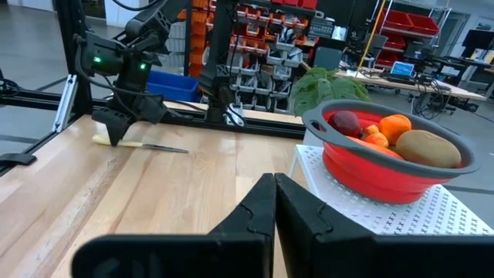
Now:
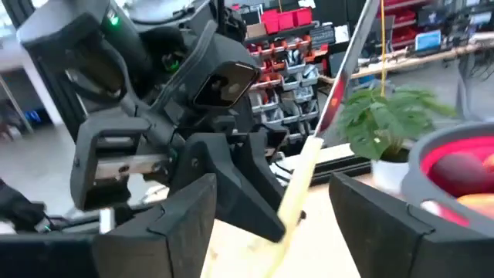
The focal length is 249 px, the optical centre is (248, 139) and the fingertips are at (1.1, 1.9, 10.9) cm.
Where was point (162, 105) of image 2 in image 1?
out of view
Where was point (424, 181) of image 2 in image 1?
[321, 119]
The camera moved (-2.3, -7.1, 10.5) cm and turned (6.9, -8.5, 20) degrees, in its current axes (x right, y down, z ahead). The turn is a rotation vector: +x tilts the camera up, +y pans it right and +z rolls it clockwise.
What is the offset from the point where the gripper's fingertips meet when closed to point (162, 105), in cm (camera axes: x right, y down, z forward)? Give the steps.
Same point in image 1: out of view, so can't triangulate
Depth by eye ≈ 18.5 cm
Right of the camera = (x − centre x) × depth ÷ focal length = (162 − 248) × 18.5 ÷ 249 = -6.4 cm
Down from the camera = (y − centre y) × depth ÷ focal length = (105 − 139) × 18.5 ÷ 249 = -2.5 cm
From the fingertips = (right, down, depth) − fingertips = (-6.4, -2.5, 18.5) − (1.1, 1.9, 10.9) = (-7.5, -4.4, 7.6) cm
Would closing now pinch that exact spot? no
